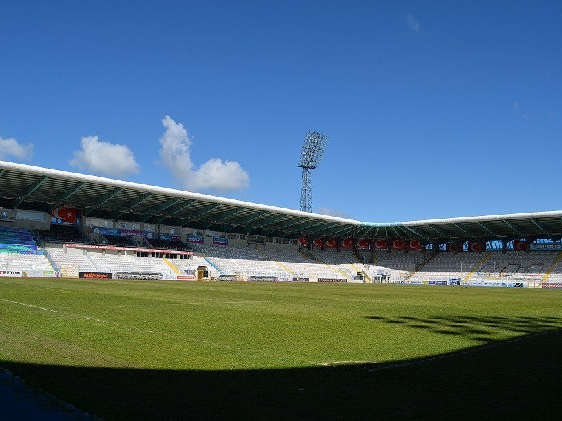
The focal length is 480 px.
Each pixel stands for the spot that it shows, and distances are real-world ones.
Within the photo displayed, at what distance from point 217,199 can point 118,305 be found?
4397cm

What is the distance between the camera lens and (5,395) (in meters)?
5.71

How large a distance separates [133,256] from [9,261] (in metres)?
15.5

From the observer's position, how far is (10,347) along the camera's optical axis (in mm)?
8339

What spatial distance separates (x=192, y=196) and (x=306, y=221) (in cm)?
2287

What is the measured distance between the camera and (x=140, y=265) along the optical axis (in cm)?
5947

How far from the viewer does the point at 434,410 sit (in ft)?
18.0

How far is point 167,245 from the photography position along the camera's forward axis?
6784 cm

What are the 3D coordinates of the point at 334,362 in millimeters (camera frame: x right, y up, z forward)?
(895, -2549, 8026)

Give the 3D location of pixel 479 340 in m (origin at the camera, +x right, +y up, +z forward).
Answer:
(4.54, -3.00, 10.96)

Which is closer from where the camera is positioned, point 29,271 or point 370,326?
point 370,326

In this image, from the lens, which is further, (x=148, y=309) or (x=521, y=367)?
(x=148, y=309)

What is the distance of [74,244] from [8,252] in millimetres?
7650

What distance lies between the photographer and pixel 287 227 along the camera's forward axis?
78183 millimetres

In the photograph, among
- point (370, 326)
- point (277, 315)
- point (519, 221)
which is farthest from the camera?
point (519, 221)

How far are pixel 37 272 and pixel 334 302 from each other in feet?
122

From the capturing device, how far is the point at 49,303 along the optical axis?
16.3 meters

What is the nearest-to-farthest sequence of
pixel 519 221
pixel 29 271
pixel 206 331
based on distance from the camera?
1. pixel 206 331
2. pixel 29 271
3. pixel 519 221

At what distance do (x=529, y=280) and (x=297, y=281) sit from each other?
33.6 meters

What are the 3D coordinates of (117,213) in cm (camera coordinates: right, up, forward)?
(-2199, -42, 6444)

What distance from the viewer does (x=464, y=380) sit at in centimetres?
697

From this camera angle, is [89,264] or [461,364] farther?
[89,264]

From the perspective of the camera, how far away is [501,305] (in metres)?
24.1
